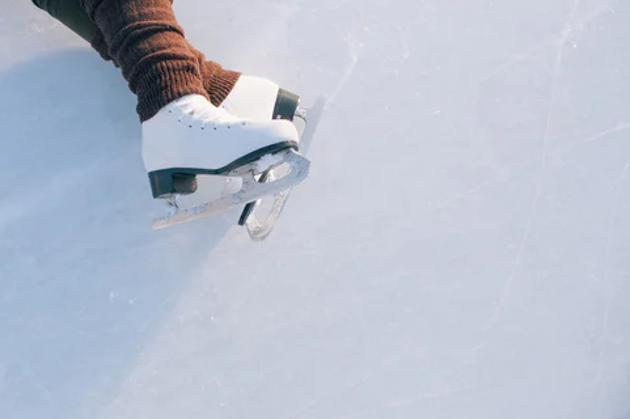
the ice skate at pixel [215, 155] actual length	0.9 feet
the skate blade holder at pixel [246, 187] maximum length	0.9 feet
the brown knit leg warmer at pixel [140, 32] z distance from camera	6.0 feet
distance from camera to the boot heel at pixel [170, 183]	6.2 feet
the ice skate at pixel [215, 155] depth from viewpoint	6.1 feet
the skate blade holder at pixel [246, 187] depth from viewpoint	6.3 feet
